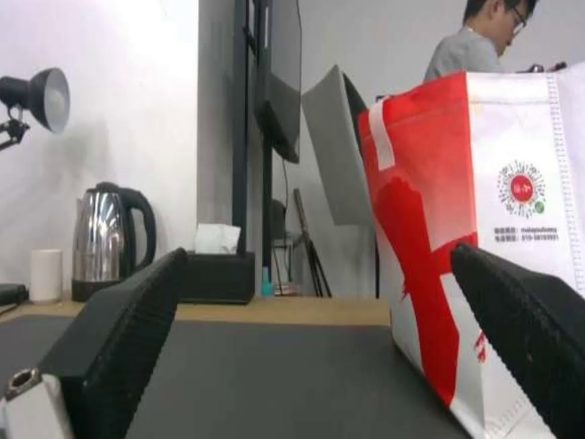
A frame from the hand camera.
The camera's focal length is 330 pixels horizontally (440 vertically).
Please report the distance between the lens and point column 158, row 184.
Answer: 98.0 cm.
So how far away from us is point column 506, row 386 in this picture?
Answer: 31.4 cm.
how far between point column 298, row 183 and point column 511, row 209
Answer: 320.6 cm.
Check the photo: how much farther is point column 382, row 334 than point column 511, row 209?
Answer: 32.9 cm.
Can you measure point column 181, row 125 to point column 382, row 334?
Answer: 70.4 cm.
